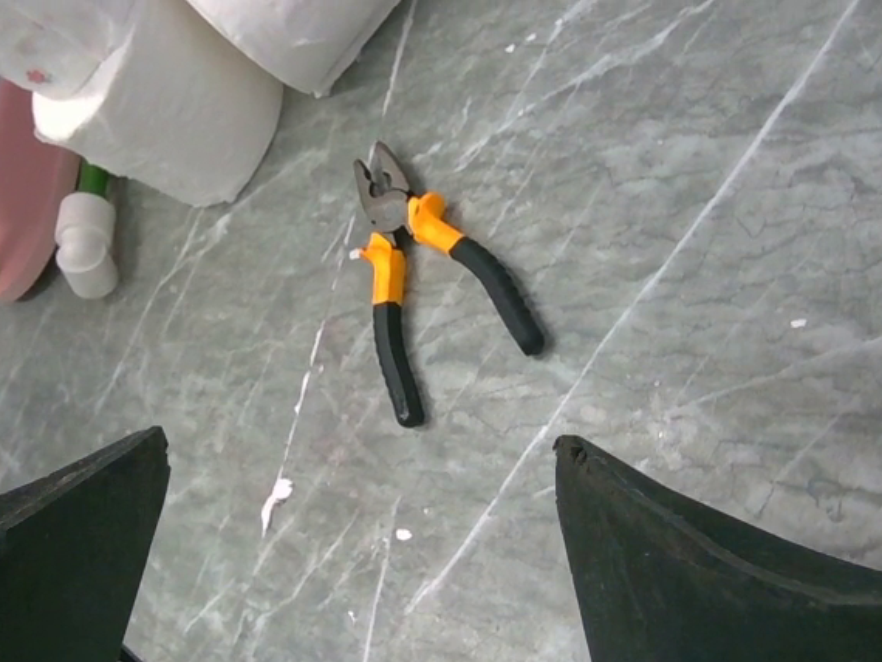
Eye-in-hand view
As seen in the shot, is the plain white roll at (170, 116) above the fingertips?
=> yes
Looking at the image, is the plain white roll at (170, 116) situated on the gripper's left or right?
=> left
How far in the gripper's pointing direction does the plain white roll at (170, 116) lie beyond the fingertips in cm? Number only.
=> 25.2
